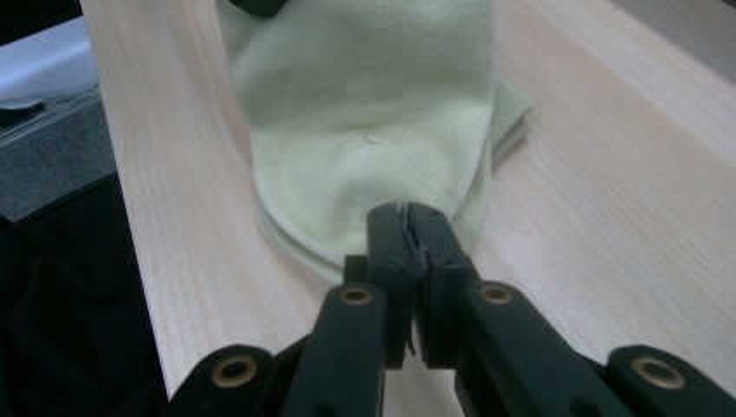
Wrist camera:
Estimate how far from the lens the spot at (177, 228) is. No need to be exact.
139 mm
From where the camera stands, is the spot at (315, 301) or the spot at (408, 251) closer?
The spot at (408, 251)
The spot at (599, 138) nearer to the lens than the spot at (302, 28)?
No
